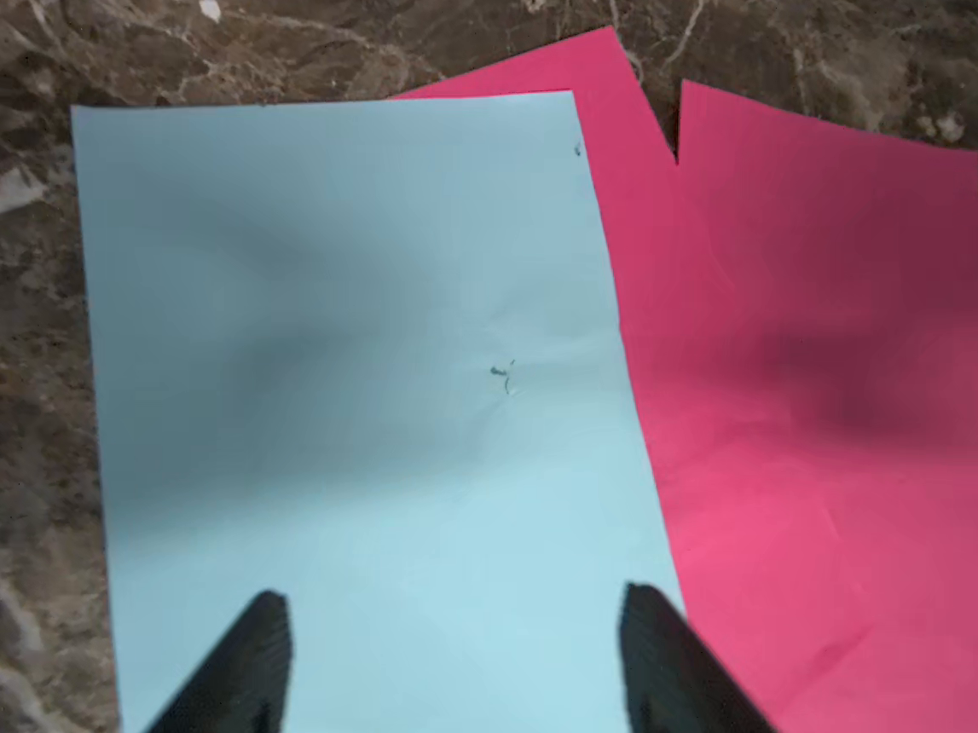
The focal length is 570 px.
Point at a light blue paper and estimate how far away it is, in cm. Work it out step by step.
Pixel: (373, 441)
Endpoints: (102, 479), (642, 438)
Apparent size = sqrt((642 - 102)^2 + (479 - 438)^2) = 542 px
Actual size ≈ 14.9 cm
Depth = focal length * actual size / apparent size = 570 * 14.9 / 542 = 15.7 cm
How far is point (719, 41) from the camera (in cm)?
22.0
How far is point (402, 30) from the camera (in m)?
0.183
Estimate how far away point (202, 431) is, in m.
0.145
